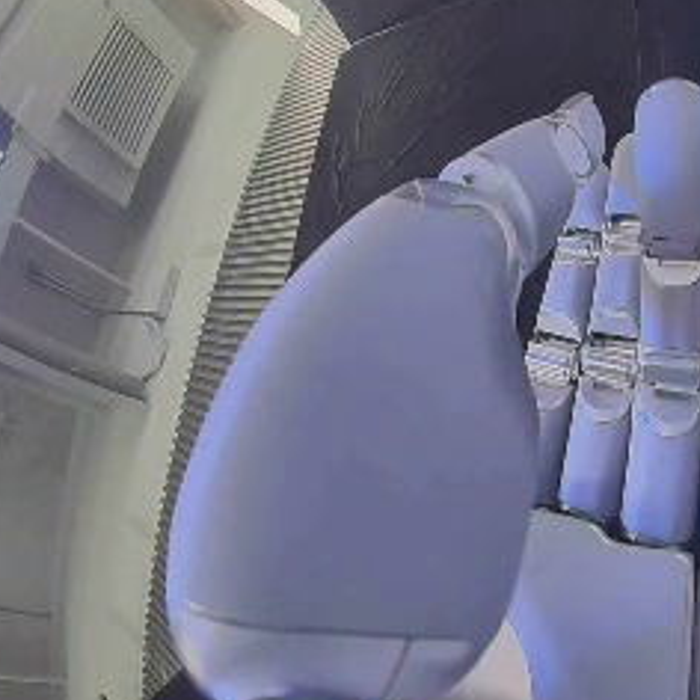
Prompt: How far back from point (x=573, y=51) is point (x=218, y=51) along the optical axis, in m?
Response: about 1.52 metres

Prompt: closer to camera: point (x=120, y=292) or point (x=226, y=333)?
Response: point (x=226, y=333)

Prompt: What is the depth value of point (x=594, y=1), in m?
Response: about 0.72 metres

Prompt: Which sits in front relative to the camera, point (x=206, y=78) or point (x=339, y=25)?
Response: point (x=339, y=25)

